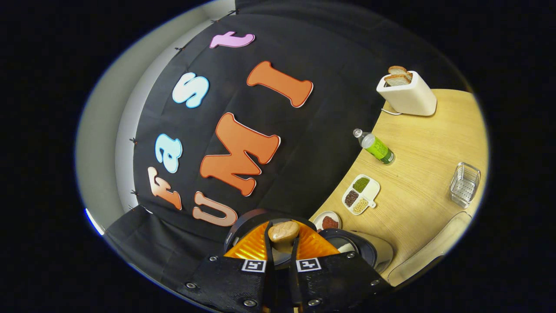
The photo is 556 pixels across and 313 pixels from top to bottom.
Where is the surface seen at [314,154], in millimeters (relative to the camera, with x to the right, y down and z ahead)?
(172, -29, 650)

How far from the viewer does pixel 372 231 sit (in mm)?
321

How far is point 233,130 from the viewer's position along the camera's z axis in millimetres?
608

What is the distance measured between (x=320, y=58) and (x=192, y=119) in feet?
2.475

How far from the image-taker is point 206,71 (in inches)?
20.56

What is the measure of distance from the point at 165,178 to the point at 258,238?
3.025ft

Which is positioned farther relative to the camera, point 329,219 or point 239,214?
point 239,214

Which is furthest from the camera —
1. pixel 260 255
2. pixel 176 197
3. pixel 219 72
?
pixel 176 197

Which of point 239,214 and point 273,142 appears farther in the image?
point 239,214

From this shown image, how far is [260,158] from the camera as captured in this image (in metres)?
0.646

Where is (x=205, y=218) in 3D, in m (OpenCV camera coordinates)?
(-0.505, 0.459, 0.782)

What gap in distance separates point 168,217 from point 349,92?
62.42 inches

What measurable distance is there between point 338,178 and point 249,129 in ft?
1.726

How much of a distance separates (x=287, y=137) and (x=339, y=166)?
0.314 m

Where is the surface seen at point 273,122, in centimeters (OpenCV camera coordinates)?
(-2.6, -19.0, 60.9)

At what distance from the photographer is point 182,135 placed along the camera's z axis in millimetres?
604

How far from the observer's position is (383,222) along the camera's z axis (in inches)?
12.02

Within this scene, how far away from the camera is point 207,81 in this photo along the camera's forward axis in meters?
0.540

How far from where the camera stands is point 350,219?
0.463m

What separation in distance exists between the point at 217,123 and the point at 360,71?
0.827 metres

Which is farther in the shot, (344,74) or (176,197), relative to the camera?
(176,197)

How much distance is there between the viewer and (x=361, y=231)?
0.365 metres

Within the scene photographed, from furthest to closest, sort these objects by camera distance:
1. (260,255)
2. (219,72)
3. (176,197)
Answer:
(176,197)
(219,72)
(260,255)
